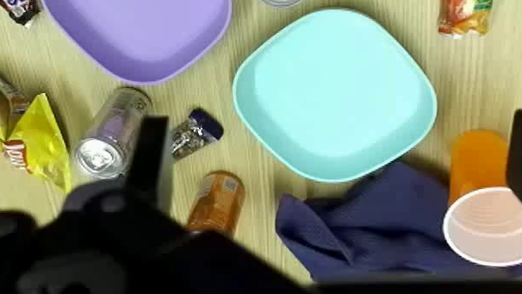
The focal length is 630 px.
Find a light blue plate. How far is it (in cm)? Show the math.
Position in the image: (333, 94)
Edges: (278, 32), (389, 161)
Size in pixels = √((389 - 278)² + (161 - 32)²) = 170 px
Physical size ≈ 18.4 cm
Depth = focal length · physical size / size in pixels = 630 · 18.4 / 170 = 68.2 cm
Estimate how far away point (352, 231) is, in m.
0.707
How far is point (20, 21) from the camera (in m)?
0.687
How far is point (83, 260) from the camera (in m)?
0.101
